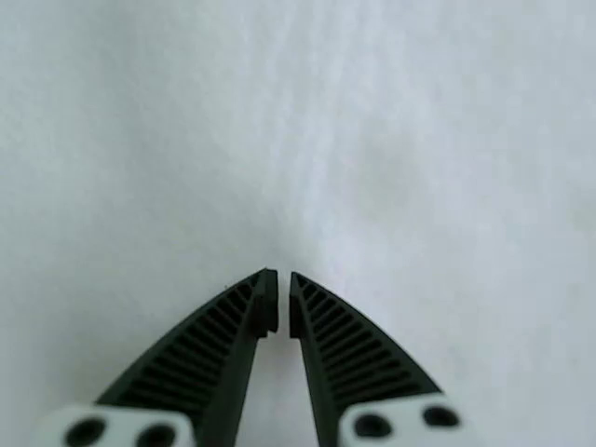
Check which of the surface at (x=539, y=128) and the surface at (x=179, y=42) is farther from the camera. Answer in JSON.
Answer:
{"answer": "surface at (x=179, y=42)"}
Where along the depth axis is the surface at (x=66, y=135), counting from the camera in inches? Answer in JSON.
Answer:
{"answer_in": 6.3}
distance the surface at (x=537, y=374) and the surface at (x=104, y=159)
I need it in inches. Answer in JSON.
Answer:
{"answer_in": 6.3}
